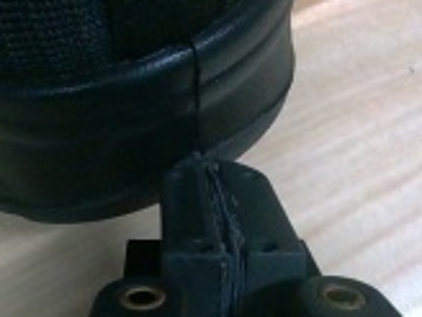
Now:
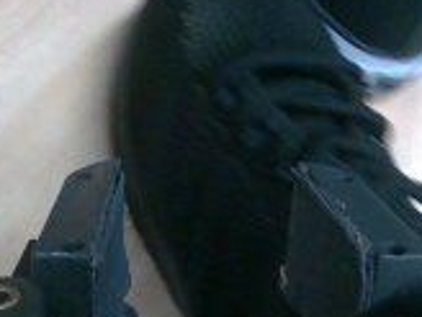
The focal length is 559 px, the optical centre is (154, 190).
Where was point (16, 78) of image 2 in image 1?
out of view
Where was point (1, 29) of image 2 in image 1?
out of view
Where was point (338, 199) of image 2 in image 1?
on the gripper
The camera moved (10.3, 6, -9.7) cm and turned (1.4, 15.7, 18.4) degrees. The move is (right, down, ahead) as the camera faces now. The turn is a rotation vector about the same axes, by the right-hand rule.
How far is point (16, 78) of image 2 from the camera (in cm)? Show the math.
Match in image 1: out of view, so can't triangulate
Depth ≈ 24.3 cm
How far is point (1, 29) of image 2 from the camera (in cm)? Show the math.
Match in image 1: out of view, so can't triangulate
Depth ≈ 25.2 cm
